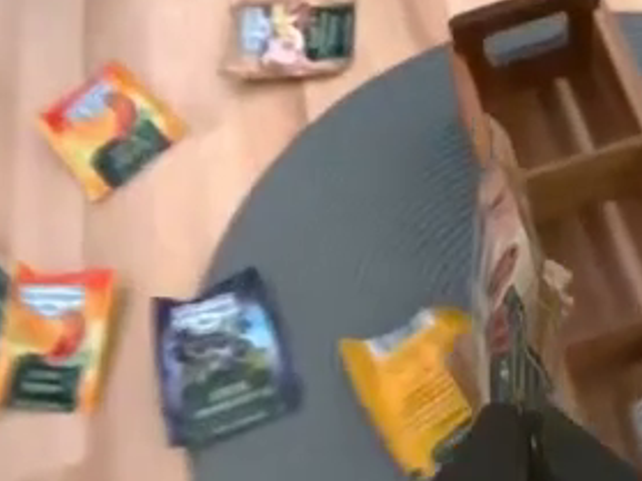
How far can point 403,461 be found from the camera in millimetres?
312

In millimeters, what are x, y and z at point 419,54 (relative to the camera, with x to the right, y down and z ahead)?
(58, -105, 429)

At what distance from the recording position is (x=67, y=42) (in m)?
0.53

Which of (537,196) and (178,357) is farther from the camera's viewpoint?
(178,357)

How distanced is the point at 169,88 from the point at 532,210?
249mm

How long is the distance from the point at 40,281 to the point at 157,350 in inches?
3.49

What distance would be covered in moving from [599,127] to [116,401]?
27.4 centimetres

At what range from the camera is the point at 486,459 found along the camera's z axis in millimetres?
80

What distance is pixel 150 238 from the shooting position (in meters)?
0.43

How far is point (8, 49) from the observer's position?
0.55 m

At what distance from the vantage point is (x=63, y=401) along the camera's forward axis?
395 millimetres

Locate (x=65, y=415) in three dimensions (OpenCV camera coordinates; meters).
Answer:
(-0.125, 0.089, 0.393)

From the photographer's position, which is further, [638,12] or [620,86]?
[638,12]

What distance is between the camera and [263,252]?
39.8cm

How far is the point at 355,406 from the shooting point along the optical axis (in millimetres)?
340

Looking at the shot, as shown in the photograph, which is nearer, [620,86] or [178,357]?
[620,86]

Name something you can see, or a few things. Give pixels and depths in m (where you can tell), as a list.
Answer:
- pale sachet (507, 295)
- tray (604, 192): 0.327 m

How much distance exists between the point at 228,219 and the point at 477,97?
0.15 metres
